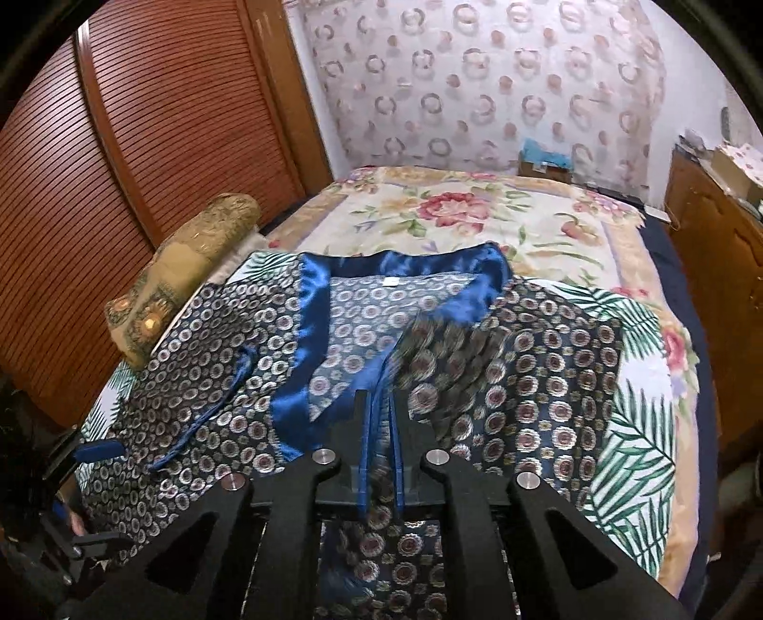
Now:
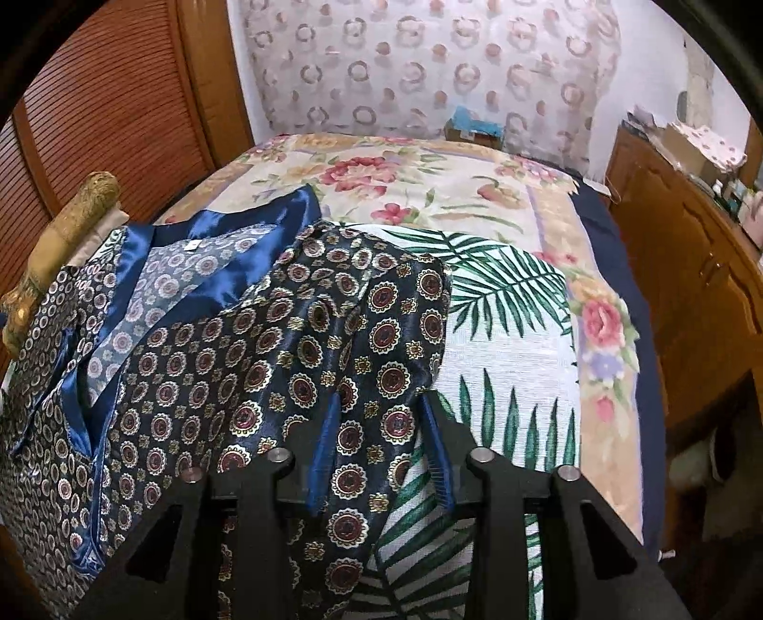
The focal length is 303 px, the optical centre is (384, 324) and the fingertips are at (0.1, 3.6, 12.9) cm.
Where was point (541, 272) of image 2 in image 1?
[647, 316]
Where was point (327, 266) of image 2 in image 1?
[527, 312]
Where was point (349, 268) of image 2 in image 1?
[542, 314]
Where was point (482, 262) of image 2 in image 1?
[614, 310]
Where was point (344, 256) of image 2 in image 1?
[535, 305]
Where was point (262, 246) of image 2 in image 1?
[476, 292]
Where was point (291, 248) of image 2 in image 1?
[500, 296]
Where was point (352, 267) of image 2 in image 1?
[544, 314]
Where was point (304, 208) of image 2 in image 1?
[500, 265]
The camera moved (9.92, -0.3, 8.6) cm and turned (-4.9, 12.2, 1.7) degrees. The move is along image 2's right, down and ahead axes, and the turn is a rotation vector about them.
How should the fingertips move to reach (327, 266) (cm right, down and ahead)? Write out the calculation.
Same point in image 1: (527, 312)
Lens distortion: too large to triangulate
Depth by eye ≈ 15.7 cm
Right of the camera = (x − centre x) × depth ÷ focal length = (327 − 384) × 15.7 ÷ 303 = -3.0 cm
Down from the camera = (y − centre y) × depth ÷ focal length = (266 − 324) × 15.7 ÷ 303 = -3.0 cm
Offset = (right, down, depth) − fingertips = (-3.0, -3.0, 15.7) − (0.1, 3.6, 12.9) = (-3.1, -6.6, 2.8) cm
Is that point where the fingertips would close? no
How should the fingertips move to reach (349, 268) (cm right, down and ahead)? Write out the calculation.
Same point in image 1: (542, 314)
Lens distortion: too large to triangulate
Depth by eye ≈ 15.7 cm
Right of the camera = (x − centre x) × depth ÷ focal length = (349 − 384) × 15.7 ÷ 303 = -1.8 cm
Down from the camera = (y − centre y) × depth ÷ focal length = (268 − 324) × 15.7 ÷ 303 = -2.9 cm
Offset = (right, down, depth) − fingertips = (-1.8, -2.9, 15.7) − (0.1, 3.6, 12.9) = (-1.9, -6.5, 2.8) cm
Is that point where the fingertips would close? no
